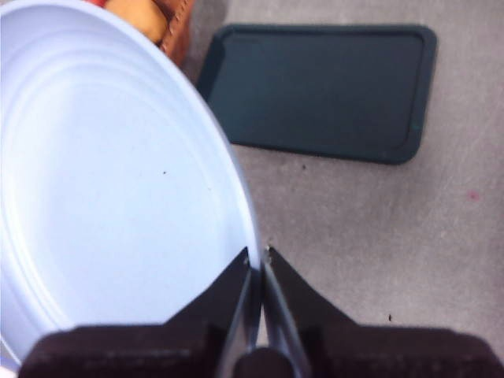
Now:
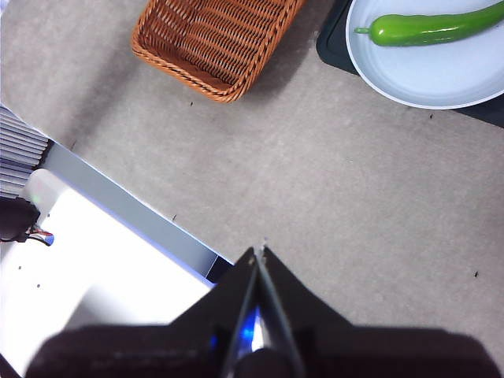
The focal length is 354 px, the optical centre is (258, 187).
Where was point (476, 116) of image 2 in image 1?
[343, 157]
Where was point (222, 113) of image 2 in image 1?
hidden
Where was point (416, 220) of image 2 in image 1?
[316, 273]
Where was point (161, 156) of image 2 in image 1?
hidden
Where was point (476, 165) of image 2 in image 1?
[356, 204]
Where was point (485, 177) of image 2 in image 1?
[367, 213]
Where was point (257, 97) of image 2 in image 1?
hidden
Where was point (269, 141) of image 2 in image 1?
hidden
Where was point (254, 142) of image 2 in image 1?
hidden
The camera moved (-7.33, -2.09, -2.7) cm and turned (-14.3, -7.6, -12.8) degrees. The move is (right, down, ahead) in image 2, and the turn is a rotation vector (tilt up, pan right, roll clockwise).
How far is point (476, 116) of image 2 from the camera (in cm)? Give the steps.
Match in image 1: (343, 157)
Lens distortion: small
Corrected for the turn = (343, 157) rotated by (14.3, 7.6, 12.8) degrees = (415, 89)
Parallax in x = 415 − 476 = -61 px
Pixels from centre = 415 − 258 = 157 px
Depth = (focal length × move right − pixels from centre × move ahead) ÷ parallax = (354 × (-7.33) − 157 × (-2.7)) ÷ (-61) = (-2594.82 − (-423.9)) ÷ (-61) = -2170.92 ÷ (-61) = 35.6 cm
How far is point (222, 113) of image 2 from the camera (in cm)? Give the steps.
Match in image 1: hidden, so can't triangulate
Depth ≈ 47.4 cm
